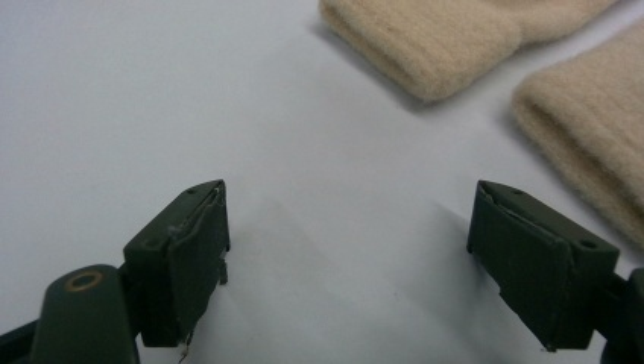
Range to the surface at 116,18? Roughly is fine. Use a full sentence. The surface at 116,18 lies at roughly 0.16m from the camera.
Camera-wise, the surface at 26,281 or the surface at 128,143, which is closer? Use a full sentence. Of the surface at 26,281 and the surface at 128,143, the lower depth value goes to the surface at 26,281.
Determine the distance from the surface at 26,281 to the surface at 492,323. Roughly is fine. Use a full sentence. The Euclidean distance from the surface at 26,281 to the surface at 492,323 measures 0.14m.
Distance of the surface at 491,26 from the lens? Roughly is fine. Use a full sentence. The surface at 491,26 lies at roughly 0.13m from the camera.
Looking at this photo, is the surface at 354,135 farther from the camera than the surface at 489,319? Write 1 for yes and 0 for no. 1
